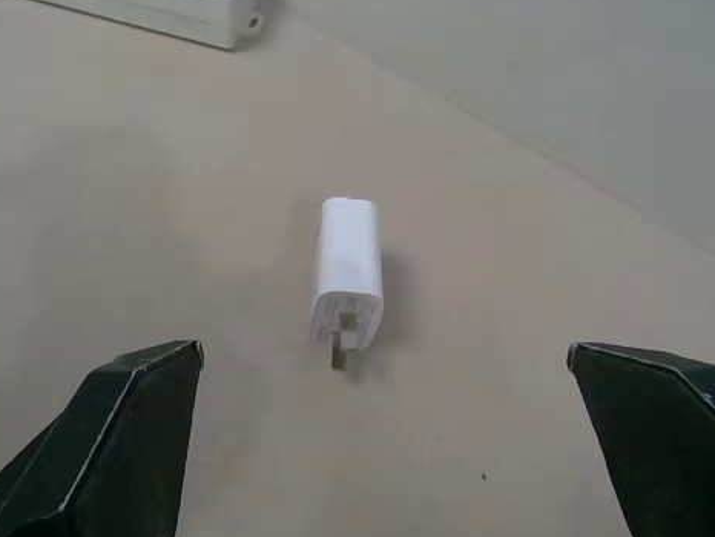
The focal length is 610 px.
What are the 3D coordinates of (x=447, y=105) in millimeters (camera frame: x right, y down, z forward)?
(52, -96, 364)

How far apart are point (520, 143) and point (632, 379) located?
0.955 feet

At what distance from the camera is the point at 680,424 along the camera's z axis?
0.07 metres

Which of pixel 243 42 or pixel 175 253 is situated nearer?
pixel 175 253

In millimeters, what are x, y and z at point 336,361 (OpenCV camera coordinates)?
(-8, 35, 231)

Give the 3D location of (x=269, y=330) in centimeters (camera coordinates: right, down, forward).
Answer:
(-3.5, 2.4, 23.7)

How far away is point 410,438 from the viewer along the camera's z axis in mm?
214

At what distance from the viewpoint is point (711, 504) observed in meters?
0.07

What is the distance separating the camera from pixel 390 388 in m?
0.23

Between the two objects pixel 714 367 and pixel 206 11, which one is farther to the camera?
pixel 206 11

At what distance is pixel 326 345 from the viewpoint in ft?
0.78

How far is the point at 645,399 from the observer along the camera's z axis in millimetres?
82

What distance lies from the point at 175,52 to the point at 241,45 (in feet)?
0.12

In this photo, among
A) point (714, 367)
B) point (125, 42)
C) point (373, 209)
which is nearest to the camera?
point (714, 367)

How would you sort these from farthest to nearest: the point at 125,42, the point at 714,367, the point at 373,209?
the point at 125,42 > the point at 373,209 > the point at 714,367

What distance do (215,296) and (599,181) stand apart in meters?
0.23

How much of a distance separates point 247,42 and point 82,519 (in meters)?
0.33

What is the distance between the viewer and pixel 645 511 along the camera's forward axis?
8.1 centimetres

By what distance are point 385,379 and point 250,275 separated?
71 millimetres

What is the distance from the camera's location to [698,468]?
0.07 metres

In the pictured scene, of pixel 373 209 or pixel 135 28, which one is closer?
pixel 373 209

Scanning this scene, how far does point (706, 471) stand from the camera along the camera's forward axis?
70 mm

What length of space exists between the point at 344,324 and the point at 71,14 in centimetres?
24.7
